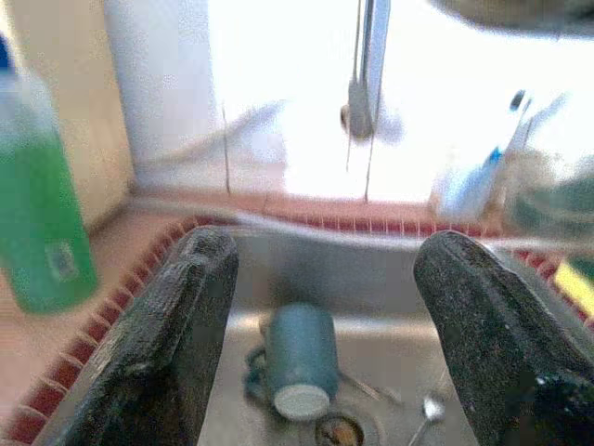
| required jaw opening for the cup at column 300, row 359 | 9.1 centimetres |
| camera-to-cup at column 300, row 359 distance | 37.3 centimetres |
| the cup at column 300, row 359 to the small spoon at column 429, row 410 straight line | 15.7 centimetres |
